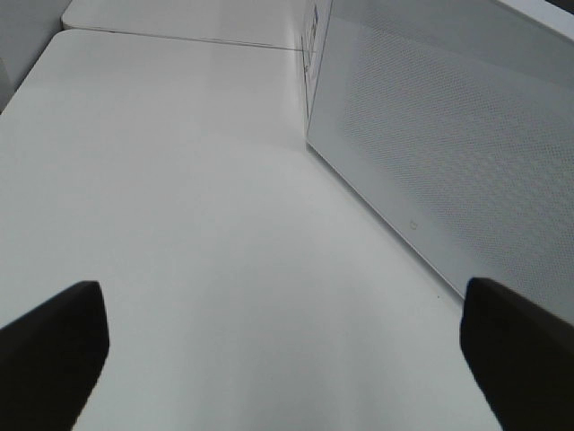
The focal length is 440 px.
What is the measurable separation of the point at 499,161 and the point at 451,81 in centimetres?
6.9

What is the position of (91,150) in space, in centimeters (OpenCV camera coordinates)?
(-22.5, -5.3, 51.5)

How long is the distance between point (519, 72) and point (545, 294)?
0.525 ft

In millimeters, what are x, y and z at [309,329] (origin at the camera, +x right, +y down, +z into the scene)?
(21, 115, 382)

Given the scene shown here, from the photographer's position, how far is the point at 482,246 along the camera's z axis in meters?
0.363

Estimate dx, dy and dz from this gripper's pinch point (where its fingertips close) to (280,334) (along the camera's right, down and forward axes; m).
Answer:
(-0.004, 0.086, 0.256)

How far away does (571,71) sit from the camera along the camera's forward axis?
26.0cm

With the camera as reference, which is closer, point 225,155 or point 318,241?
point 318,241

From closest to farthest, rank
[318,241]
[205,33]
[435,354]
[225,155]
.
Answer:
[435,354] → [318,241] → [225,155] → [205,33]

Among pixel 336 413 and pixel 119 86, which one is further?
pixel 119 86

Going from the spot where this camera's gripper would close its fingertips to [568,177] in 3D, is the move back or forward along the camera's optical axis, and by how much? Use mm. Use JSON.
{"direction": "forward", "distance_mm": 163}

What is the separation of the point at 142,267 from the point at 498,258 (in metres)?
0.307

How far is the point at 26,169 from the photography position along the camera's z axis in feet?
1.592

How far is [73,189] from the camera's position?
18.51 inches

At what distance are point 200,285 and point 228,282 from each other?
0.025 meters

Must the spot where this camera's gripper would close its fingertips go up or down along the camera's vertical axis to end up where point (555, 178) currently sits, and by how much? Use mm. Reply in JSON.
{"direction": "up", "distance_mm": 43}

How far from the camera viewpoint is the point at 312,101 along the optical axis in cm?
50.4

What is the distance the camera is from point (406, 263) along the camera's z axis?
0.441m

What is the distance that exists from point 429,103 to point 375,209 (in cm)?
14.8

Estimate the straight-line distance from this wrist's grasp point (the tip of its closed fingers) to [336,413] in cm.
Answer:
25.6

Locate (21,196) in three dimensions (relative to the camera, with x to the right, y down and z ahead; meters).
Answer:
(-0.270, 0.000, 0.458)

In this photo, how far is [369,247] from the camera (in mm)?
451

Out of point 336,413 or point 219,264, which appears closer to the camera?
point 336,413

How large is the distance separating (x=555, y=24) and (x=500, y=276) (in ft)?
0.627

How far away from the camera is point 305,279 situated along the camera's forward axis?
1.368ft

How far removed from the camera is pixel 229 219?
46.0 cm

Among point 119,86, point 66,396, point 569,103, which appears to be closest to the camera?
point 66,396
